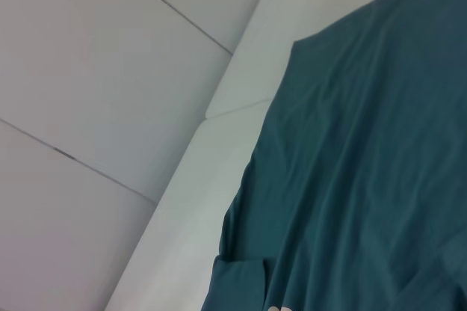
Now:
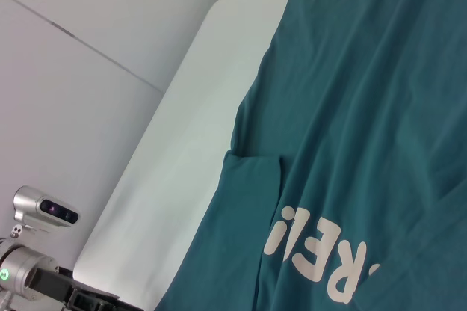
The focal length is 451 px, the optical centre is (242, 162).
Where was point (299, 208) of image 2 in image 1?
[283, 308]
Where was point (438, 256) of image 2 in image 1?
out of view
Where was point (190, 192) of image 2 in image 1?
[183, 299]
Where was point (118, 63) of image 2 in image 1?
[113, 179]
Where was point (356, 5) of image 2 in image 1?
[319, 126]
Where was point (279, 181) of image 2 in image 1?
[264, 283]
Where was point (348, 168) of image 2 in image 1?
[323, 268]
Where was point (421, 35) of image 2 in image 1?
[372, 151]
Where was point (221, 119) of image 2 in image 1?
[210, 227]
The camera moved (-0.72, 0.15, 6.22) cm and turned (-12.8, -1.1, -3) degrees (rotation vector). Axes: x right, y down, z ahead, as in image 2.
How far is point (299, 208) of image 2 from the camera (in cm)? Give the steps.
Same point in image 1: (283, 308)
Lens distortion: small
With the camera's turn undone = (283, 308) rotated by (12.8, 1.1, 3) degrees = (285, 205)
Disparity in x = 285 − 299 = -14 px
Pixels from centre = 285 − 242 = 43 px
Depth = (focal length × move right − pixels from centre × move ahead) ÷ disparity = (451 × (-0.72) − 43 × 6.22) ÷ (-14) = (-324.72 − 267.46) ÷ (-14) = -592.18 ÷ (-14) = 42.3 cm
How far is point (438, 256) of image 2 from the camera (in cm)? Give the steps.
Same point in image 1: out of view, so can't triangulate
Depth ≈ 30.4 cm
